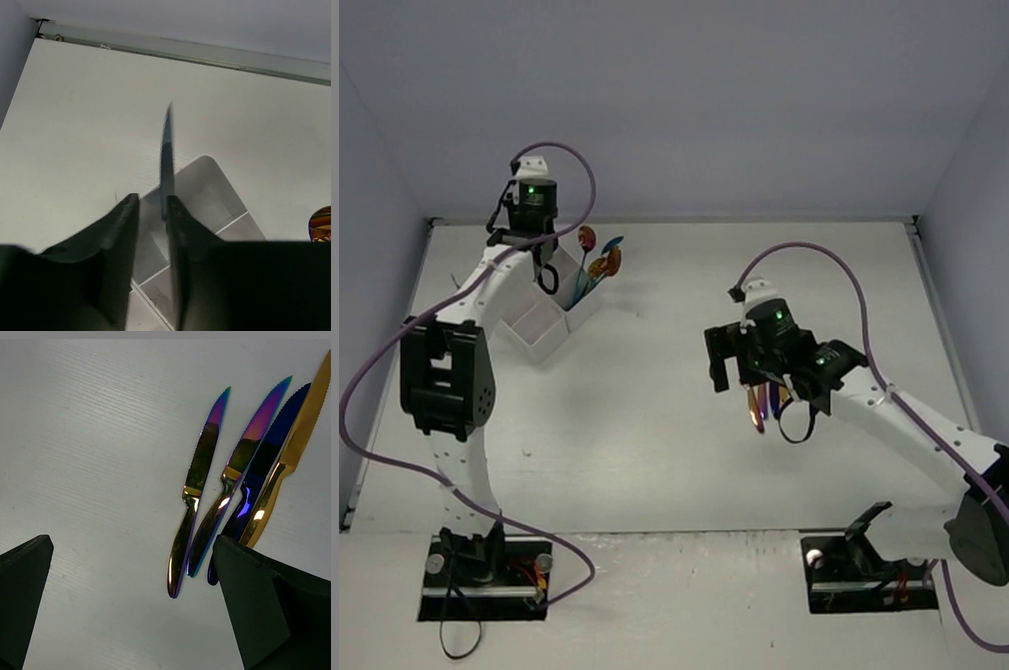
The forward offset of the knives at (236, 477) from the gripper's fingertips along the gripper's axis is 113 millimetres.
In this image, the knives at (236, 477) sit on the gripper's right.
